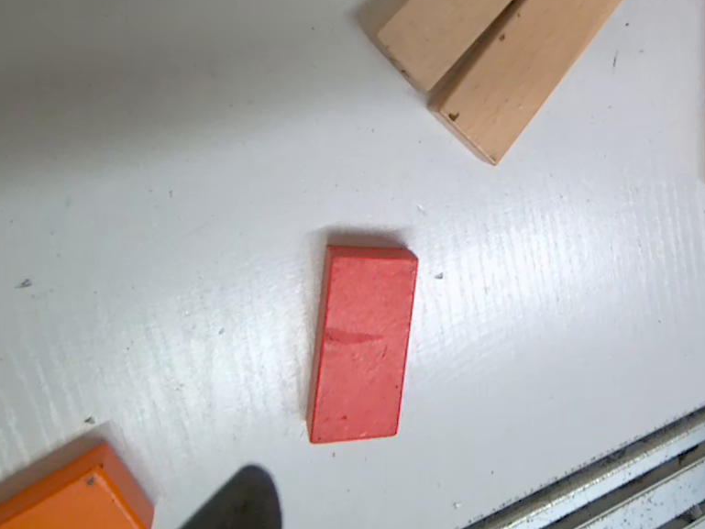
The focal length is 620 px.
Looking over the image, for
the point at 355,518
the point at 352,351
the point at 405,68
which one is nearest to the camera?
the point at 405,68

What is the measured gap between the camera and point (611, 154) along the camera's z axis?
23.0 centimetres

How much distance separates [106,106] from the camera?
200mm

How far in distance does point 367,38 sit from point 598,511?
215 millimetres

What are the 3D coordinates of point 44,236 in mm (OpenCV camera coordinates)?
(-83, -10, 208)

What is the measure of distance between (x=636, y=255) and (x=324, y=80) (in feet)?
0.48

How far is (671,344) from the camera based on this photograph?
0.850 ft

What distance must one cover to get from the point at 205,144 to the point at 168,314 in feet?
0.17

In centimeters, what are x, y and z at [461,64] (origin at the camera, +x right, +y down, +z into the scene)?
(3.7, -6.5, 20.6)

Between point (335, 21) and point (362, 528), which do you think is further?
point (362, 528)

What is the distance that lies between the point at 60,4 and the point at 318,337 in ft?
0.39

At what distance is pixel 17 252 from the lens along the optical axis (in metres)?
0.21

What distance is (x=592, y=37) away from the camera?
20.3 centimetres

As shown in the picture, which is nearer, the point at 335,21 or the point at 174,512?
the point at 335,21

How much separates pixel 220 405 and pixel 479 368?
9.0 cm

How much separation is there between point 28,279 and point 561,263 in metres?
0.17

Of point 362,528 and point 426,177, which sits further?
point 362,528

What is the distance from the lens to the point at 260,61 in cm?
20.2

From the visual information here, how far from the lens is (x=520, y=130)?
0.21m

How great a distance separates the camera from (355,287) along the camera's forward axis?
0.698 ft

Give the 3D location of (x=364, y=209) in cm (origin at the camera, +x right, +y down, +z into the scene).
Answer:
(0.5, -1.8, 22.0)

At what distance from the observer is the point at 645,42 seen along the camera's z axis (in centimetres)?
22.1

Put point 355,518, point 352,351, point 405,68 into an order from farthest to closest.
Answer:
point 355,518
point 352,351
point 405,68
